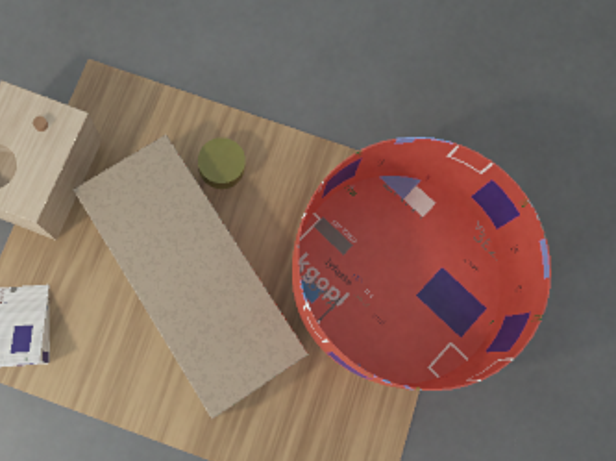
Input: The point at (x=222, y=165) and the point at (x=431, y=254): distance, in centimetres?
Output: 19 cm
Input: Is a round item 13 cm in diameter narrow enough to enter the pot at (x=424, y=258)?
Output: yes
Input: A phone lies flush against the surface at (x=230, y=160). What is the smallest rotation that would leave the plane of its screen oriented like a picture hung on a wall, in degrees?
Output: 90°
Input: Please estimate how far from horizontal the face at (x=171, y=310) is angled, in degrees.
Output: 0°
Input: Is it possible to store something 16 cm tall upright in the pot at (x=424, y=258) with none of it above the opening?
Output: no
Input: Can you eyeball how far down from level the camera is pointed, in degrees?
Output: 77°
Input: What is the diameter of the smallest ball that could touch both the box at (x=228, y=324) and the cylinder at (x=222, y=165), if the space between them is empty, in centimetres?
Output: 1 cm
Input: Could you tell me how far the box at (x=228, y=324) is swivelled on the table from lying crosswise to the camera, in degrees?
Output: 56°
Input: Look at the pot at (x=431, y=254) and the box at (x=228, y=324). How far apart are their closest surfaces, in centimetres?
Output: 1 cm
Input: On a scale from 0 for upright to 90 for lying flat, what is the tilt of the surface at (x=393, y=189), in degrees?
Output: 90°
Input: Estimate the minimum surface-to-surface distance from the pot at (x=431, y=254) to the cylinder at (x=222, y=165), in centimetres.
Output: 7 cm
